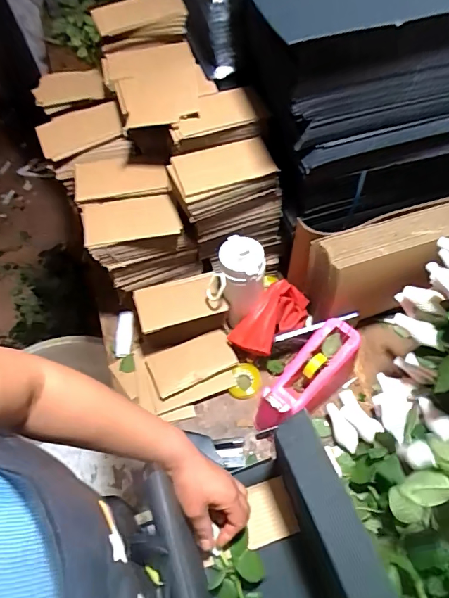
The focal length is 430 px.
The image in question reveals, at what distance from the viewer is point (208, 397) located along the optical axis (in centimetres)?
72.8

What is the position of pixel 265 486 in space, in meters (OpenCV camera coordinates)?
(0.061, 0.279, 0.622)

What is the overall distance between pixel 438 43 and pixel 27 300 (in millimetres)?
1771

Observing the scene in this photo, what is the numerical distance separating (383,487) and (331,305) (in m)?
0.289

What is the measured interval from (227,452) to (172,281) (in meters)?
0.305

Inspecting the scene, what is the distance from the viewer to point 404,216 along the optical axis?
0.651 meters

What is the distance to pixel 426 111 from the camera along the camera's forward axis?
57.2cm

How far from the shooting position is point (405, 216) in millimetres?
652

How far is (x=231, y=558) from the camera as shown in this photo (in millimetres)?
571

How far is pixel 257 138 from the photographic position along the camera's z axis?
2.175 ft

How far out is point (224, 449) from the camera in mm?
669

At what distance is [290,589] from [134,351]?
452 millimetres

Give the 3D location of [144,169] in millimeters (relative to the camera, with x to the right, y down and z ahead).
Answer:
(-127, -207, 727)

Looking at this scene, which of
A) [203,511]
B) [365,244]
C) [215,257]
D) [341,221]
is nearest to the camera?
[203,511]

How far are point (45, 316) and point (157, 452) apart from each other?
4.889 feet

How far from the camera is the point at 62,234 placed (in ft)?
7.171

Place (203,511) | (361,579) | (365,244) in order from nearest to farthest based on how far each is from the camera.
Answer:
(361,579) < (203,511) < (365,244)

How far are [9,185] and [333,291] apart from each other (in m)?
2.287

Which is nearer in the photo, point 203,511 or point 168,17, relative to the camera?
point 203,511

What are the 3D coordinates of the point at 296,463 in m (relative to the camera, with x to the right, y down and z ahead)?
(0.084, 0.191, 0.482)

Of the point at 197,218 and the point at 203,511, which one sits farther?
the point at 197,218

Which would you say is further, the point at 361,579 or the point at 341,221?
the point at 341,221

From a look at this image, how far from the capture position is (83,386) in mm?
495
